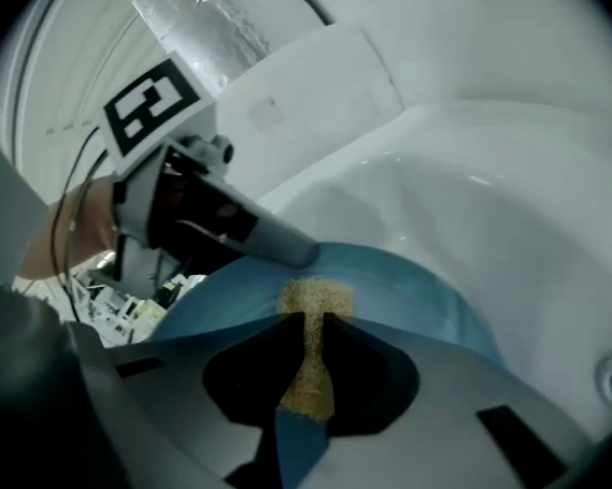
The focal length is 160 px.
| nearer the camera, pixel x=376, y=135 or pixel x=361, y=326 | pixel x=361, y=326 |
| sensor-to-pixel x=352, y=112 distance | 25.0 centimetres |
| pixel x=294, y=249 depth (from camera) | 11.6 centimetres |
